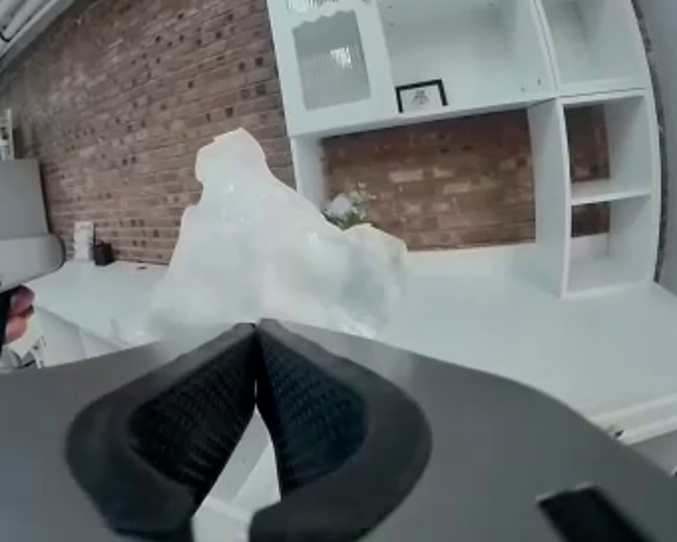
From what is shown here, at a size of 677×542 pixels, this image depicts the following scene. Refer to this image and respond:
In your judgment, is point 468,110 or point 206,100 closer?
point 468,110

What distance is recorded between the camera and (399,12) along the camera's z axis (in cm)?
64.5

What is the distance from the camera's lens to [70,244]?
1.570 m

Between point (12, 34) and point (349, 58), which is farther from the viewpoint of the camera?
point (12, 34)

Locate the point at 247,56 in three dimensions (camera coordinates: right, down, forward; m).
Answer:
(-0.331, -0.832, 0.937)

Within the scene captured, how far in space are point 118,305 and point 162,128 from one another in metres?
0.832

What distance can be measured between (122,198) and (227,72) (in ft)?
3.049

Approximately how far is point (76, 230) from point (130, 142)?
0.766 meters

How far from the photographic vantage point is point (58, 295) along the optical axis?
0.998 meters

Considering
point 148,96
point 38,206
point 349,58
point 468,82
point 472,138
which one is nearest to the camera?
point 349,58

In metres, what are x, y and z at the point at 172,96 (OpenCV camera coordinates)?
(-0.743, -0.764, 1.054)

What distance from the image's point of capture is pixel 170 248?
135.7 centimetres

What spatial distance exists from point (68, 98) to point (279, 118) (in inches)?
59.89

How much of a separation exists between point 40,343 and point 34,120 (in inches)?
65.13

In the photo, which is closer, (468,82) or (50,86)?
(468,82)

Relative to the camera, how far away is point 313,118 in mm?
706

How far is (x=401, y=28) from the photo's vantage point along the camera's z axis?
2.496ft

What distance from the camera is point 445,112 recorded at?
670 mm

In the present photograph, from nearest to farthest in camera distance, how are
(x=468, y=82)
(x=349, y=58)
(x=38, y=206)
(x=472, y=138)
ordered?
(x=349, y=58) < (x=468, y=82) < (x=472, y=138) < (x=38, y=206)

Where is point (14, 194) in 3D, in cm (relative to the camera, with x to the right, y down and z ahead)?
(-208.7, -32.8, 122.6)

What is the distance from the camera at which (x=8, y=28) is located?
30.57 inches

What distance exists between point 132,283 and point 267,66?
3.650ft

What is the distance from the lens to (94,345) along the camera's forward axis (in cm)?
93.7
